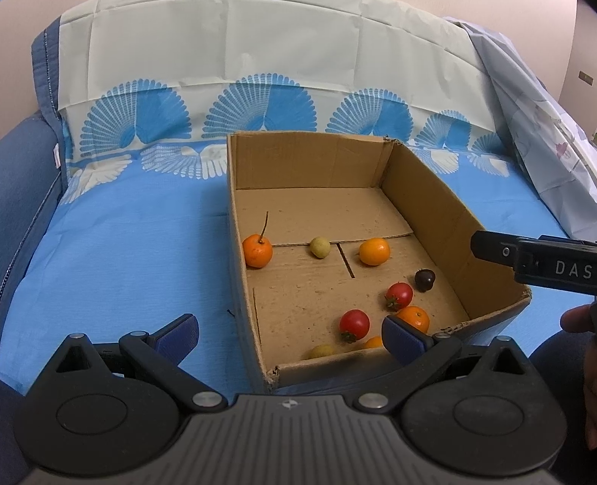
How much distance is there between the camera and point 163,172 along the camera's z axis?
20.02 inches

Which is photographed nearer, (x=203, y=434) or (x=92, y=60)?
(x=203, y=434)

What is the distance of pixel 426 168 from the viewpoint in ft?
1.26

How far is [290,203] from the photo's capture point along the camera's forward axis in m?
0.44

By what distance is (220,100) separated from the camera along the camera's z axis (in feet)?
1.79

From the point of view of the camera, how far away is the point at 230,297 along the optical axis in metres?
0.34

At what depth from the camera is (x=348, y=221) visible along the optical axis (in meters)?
0.42

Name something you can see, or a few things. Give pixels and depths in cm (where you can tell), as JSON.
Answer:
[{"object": "orange", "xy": [374, 252], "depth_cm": 35.1}, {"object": "open cardboard box", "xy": [421, 192], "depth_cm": 39.8}, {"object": "blue patterned cloth", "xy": [129, 253], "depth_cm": 36.2}, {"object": "crumpled pale sheet", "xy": [546, 120]}, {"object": "small yellow fruit", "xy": [319, 246], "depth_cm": 36.0}, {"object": "dark plum", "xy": [424, 279], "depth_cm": 32.9}]

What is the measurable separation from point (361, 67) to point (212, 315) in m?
0.66

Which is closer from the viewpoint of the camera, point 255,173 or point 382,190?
point 255,173

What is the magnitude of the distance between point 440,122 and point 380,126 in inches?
9.03

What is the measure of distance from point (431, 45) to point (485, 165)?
1.380 feet

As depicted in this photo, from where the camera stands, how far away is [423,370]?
70 mm

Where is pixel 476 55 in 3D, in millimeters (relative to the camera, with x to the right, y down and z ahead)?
(599, -631, 651)

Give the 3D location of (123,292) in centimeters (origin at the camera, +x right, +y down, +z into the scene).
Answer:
(-22.9, 6.5, 31.5)

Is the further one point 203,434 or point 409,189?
point 409,189

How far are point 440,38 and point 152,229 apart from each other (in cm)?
90.3

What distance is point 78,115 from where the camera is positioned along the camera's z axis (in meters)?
0.43
